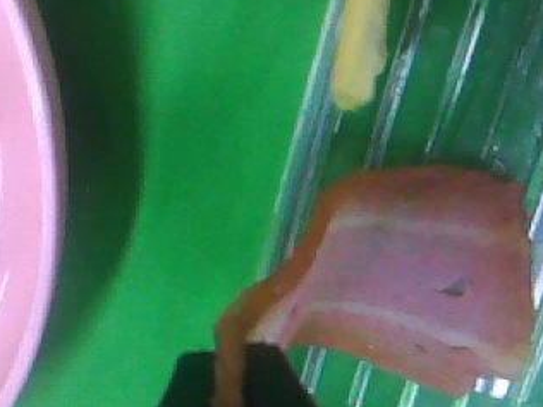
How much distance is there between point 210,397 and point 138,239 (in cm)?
9.7

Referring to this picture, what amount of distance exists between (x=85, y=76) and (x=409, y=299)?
0.08m

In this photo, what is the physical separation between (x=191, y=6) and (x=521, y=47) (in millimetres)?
67

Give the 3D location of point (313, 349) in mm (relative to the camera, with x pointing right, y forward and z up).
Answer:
(10, 198, -33)

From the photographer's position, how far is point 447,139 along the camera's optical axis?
18.3cm

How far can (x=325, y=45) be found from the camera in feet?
0.59

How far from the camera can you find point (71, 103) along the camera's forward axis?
0.19 meters

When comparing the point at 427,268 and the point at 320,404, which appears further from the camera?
the point at 320,404

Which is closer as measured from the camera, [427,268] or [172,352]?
[427,268]

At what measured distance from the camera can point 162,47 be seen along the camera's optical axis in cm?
18.1

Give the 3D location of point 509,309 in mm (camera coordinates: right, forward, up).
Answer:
(49, 183, -22)

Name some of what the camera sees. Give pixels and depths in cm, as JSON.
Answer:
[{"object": "bacon strip", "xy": [421, 272], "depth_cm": 18.0}]

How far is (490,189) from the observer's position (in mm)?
181

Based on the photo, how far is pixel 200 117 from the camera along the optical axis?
0.606ft

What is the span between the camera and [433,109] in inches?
7.13

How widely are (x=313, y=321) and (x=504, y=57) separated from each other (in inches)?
2.65

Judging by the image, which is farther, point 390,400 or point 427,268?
point 390,400

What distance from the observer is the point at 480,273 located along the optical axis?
7.11 inches
